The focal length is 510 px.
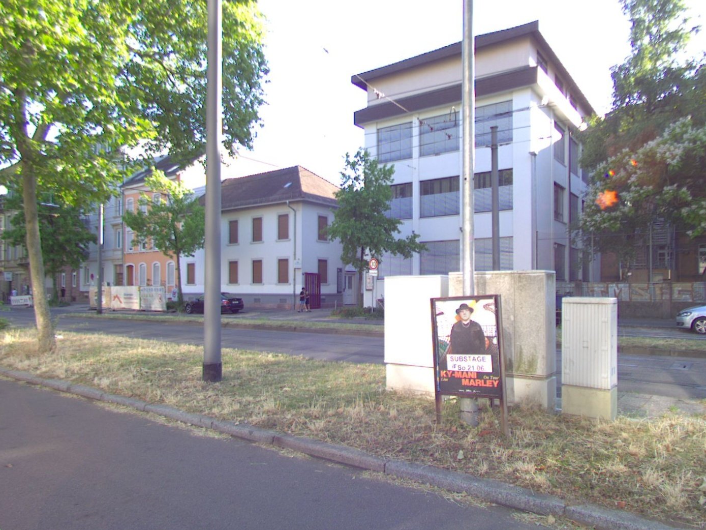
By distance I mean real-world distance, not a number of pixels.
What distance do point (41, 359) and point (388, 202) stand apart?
21982mm

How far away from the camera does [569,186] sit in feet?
111

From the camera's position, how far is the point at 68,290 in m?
58.1

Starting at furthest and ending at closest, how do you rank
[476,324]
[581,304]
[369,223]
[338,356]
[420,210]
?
[420,210] → [369,223] → [338,356] → [581,304] → [476,324]

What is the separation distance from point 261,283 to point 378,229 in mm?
15428

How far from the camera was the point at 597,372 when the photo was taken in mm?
9318

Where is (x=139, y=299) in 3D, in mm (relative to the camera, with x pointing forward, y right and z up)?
(39221, -16407, -2569)

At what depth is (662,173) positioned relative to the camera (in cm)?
2454

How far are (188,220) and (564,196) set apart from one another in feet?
87.4

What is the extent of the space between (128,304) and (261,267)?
35.2ft

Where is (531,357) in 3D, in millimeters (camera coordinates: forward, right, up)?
(5175, 1848, -931)

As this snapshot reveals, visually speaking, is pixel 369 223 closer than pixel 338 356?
No

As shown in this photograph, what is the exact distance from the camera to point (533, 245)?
90.0ft

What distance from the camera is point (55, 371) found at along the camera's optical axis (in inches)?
331

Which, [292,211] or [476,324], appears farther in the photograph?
[292,211]

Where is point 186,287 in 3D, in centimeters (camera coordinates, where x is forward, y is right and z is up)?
(4509, -1471, -193)

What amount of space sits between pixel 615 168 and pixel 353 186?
12544 millimetres

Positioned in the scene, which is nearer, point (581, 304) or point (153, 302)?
point (581, 304)

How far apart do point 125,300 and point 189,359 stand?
33949 millimetres

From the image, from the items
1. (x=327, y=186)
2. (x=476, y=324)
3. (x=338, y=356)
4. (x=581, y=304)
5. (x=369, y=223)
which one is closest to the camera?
(x=476, y=324)

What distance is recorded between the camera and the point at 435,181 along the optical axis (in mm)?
30951

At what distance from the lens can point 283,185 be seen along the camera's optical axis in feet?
136

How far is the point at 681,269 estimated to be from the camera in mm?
38845
